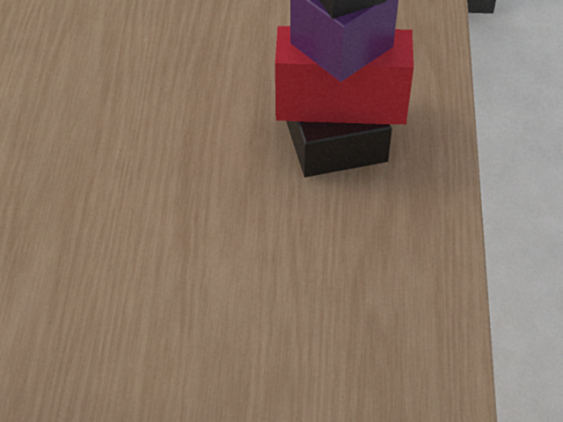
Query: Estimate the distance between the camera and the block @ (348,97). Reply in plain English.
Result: That's 629 mm.
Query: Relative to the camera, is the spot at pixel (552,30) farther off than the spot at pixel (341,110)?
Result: yes
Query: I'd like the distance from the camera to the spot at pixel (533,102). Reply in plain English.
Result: Approximately 1740 mm.
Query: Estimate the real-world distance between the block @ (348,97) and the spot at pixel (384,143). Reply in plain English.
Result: approx 45 mm
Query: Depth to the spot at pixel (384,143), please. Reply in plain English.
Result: Close to 656 mm.
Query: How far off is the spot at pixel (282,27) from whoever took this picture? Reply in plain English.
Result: It's about 627 mm away.
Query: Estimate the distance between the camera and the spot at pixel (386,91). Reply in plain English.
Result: Looks like 624 mm.
